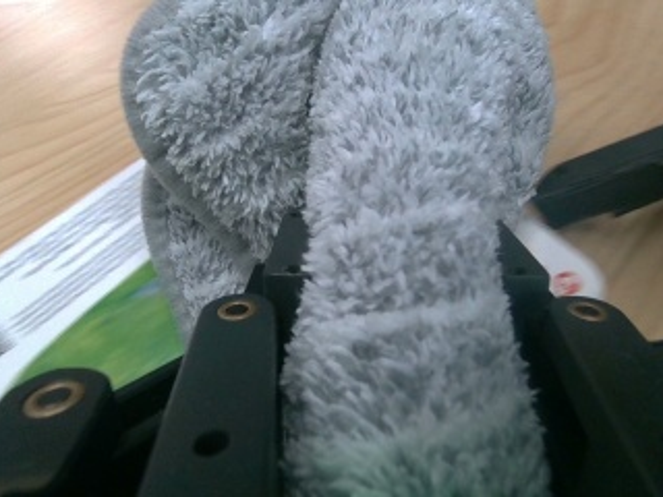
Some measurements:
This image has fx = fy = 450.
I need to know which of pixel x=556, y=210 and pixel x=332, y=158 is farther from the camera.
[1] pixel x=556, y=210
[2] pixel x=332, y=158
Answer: 1
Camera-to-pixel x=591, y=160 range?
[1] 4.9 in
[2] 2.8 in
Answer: 1
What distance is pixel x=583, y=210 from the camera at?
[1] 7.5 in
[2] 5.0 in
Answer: 2
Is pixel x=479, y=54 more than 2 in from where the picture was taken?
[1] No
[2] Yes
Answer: 2
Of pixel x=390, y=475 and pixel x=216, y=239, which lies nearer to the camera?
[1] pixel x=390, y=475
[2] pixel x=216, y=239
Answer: 1
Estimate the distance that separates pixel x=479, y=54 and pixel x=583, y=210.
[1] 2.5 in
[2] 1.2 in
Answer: 1
